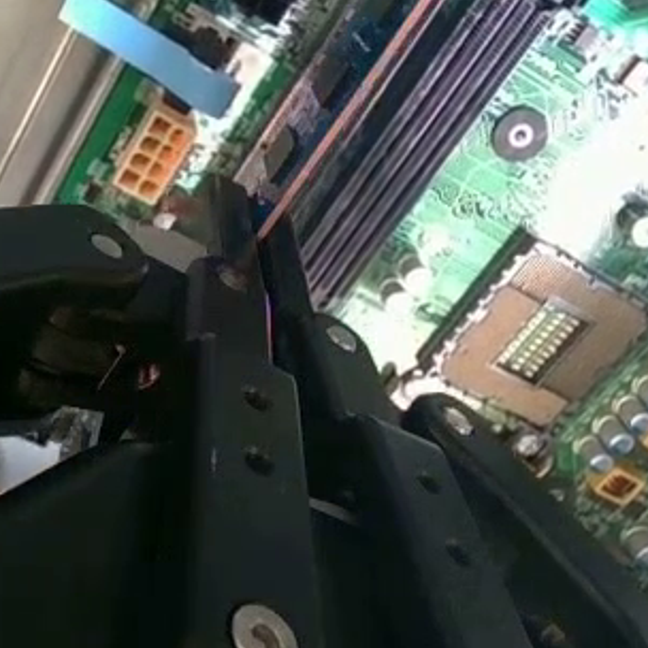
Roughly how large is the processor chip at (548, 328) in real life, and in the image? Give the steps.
Real span: about 4.0 cm
Opposite edges: (498, 406), (587, 271)
Span in pixels = sqrt((587 - 498)^2 + (406 - 271)^2) = 162 px
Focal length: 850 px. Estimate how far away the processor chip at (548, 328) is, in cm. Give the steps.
Depth = focal length * real span / span in pixels = 850 * 4.0 / 162 = 21.0 cm
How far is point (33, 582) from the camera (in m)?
0.067
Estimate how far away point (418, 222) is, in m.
0.189
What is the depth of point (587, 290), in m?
0.196
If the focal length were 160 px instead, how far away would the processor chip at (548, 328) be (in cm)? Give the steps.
Depth = focal length * real span / span in pixels = 160 * 4.0 / 162 = 4.0 cm
